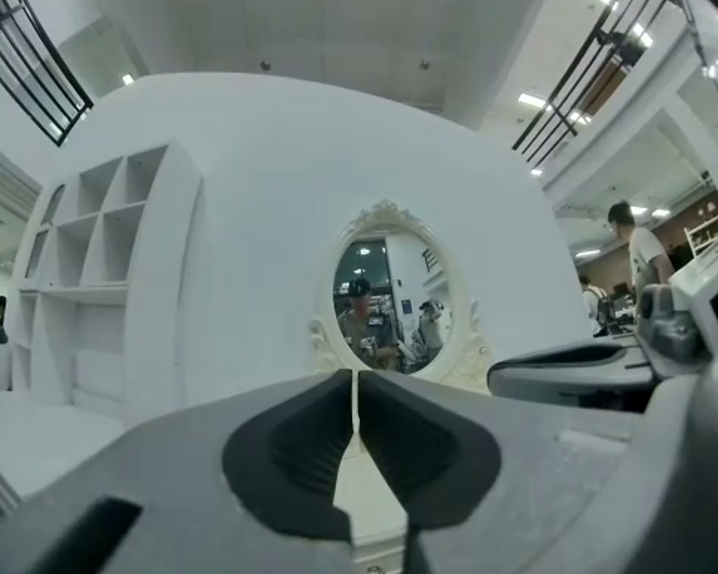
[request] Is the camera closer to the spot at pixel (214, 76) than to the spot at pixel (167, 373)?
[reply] No
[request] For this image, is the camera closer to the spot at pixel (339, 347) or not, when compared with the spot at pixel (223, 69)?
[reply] Yes
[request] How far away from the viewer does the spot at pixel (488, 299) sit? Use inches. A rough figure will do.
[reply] 33 inches from the camera.
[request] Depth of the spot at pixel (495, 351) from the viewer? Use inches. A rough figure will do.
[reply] Close to 31 inches.
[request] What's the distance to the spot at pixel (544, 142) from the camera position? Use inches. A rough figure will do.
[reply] The depth is 108 inches.
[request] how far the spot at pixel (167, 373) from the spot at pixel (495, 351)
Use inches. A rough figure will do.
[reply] I'd say 47 inches.
